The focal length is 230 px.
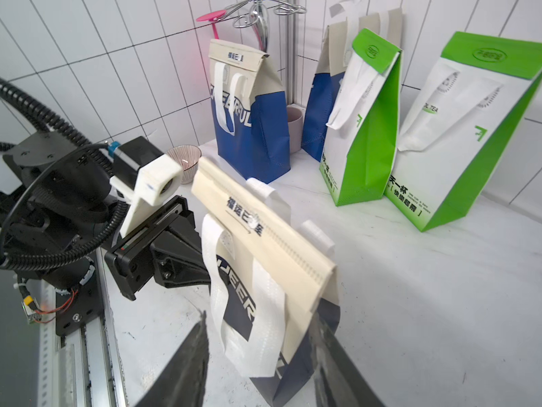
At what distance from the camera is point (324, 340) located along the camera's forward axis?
80 millimetres

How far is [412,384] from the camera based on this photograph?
29.3 cm

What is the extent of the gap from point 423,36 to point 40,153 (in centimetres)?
66.4

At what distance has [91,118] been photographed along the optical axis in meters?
0.559

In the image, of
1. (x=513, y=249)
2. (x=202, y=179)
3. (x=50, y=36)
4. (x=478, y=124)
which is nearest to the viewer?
(x=202, y=179)

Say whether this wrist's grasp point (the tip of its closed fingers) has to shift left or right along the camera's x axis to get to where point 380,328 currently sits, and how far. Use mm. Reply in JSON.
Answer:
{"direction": "right", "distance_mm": 162}

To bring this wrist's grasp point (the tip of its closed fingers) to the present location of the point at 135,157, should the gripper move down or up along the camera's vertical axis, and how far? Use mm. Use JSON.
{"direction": "up", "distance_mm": 85}

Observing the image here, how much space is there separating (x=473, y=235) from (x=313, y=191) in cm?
29.6

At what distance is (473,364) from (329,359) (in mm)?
364

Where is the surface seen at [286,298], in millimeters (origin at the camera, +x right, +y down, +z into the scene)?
(8, 49, 125)

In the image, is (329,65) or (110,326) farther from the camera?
(329,65)

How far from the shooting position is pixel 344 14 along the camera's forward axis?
429mm

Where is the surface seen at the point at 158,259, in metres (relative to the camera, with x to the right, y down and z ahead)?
(-0.115, 0.053, 0.224)

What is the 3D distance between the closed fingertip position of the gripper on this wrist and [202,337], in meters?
0.026

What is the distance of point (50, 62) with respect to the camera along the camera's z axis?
0.466 m

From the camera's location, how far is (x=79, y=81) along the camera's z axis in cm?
51.0

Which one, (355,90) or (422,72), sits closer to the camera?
(355,90)

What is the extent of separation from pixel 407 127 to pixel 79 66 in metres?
0.699

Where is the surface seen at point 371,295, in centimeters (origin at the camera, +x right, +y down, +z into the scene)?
(15.7, 13.5, 36.9)

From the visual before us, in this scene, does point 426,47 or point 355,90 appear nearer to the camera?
point 355,90

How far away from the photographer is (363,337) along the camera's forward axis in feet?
1.082

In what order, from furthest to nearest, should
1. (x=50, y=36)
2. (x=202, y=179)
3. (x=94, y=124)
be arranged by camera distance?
(x=94, y=124), (x=50, y=36), (x=202, y=179)

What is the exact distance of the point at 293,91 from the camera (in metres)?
0.867

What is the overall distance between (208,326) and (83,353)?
0.645 ft

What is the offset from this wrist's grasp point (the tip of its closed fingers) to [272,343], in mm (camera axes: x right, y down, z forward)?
(6, 33, 51)

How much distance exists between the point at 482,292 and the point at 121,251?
0.494m

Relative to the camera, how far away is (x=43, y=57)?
0.456 m
